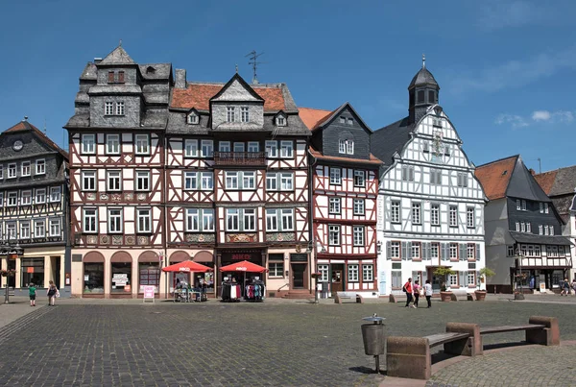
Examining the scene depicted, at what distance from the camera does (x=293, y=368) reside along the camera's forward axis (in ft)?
40.1

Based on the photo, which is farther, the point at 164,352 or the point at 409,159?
the point at 409,159

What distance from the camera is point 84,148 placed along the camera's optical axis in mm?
45156

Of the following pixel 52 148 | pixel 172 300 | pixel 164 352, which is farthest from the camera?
pixel 52 148

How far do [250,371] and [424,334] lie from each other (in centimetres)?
804

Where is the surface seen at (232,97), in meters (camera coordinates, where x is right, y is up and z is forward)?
(-3.83, 6.66, 46.28)

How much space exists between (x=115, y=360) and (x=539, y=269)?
184 feet

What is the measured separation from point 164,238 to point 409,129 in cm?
2276

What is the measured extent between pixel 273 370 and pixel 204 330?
7611 mm

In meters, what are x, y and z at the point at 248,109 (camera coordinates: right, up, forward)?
(-2.78, 5.82, 46.50)

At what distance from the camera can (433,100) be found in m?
57.2

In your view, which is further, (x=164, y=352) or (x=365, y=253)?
(x=365, y=253)

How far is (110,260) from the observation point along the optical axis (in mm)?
44906

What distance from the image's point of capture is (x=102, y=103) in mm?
45469

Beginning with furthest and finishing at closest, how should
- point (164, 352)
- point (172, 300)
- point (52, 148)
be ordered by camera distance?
1. point (52, 148)
2. point (172, 300)
3. point (164, 352)

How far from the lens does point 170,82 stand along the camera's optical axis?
165 ft

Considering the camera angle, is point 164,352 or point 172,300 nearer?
point 164,352

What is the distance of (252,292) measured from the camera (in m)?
39.6

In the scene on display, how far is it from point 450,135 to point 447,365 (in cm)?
4581

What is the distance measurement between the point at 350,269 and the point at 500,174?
72.3 feet

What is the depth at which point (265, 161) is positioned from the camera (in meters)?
46.3

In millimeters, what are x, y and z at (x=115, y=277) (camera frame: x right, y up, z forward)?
(-11611, -5628, 44969)

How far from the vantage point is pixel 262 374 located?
38.0ft
